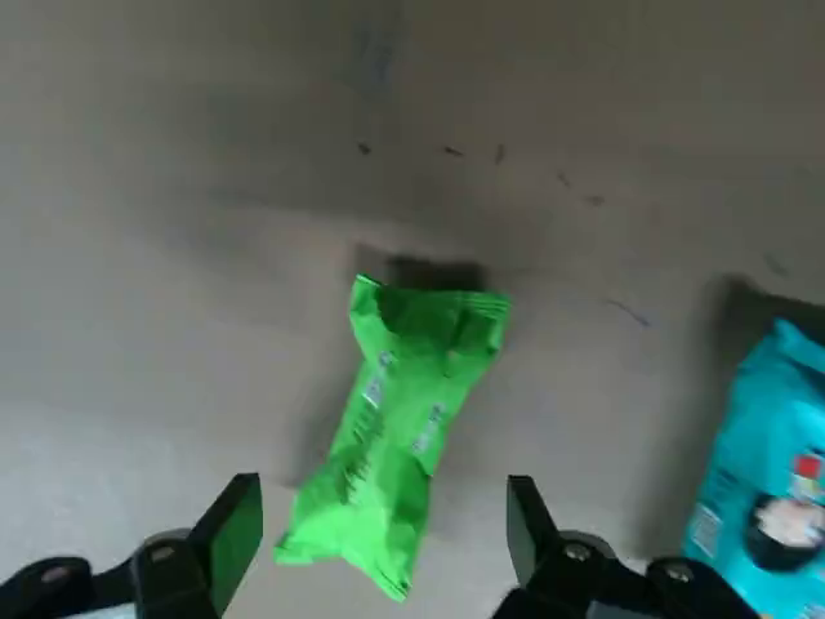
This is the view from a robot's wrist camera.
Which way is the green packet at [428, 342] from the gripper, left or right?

right

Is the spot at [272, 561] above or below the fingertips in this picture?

below

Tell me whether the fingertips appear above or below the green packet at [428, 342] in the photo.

below

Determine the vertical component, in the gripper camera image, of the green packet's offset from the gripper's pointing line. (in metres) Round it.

0.04 m up

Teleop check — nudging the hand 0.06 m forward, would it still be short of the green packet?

nope

